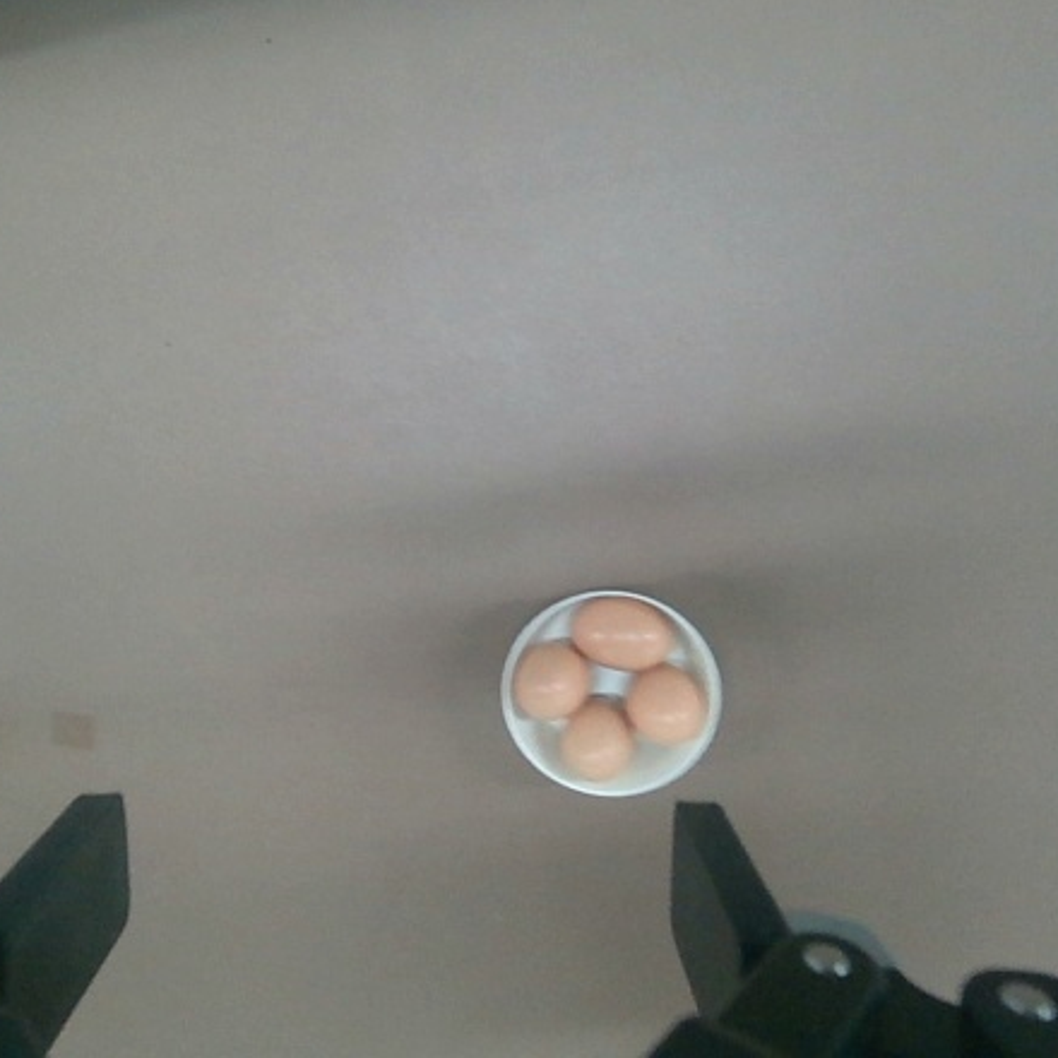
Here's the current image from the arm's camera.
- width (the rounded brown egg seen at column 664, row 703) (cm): 4.3
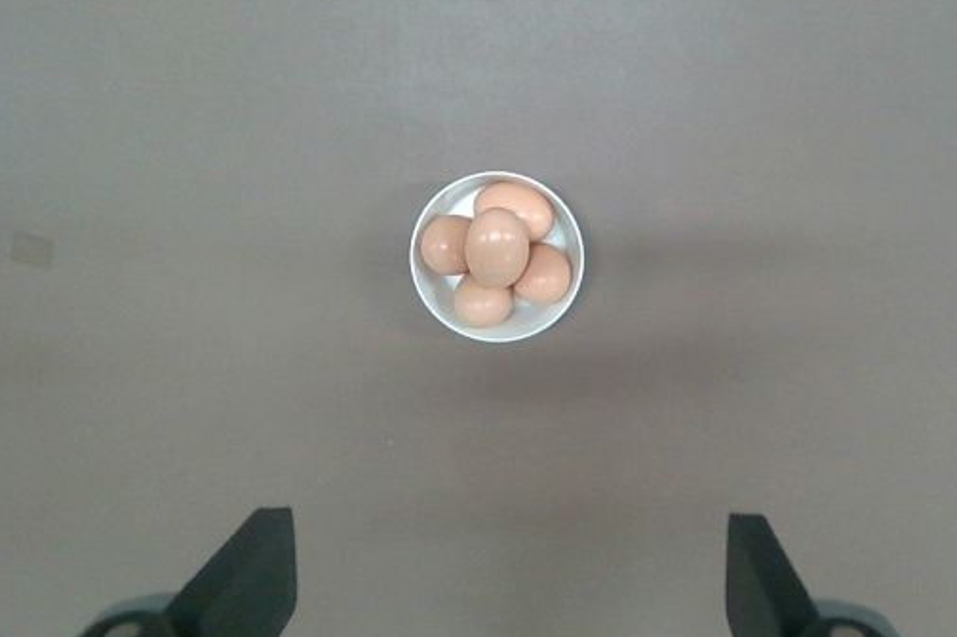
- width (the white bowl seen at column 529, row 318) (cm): 12.1
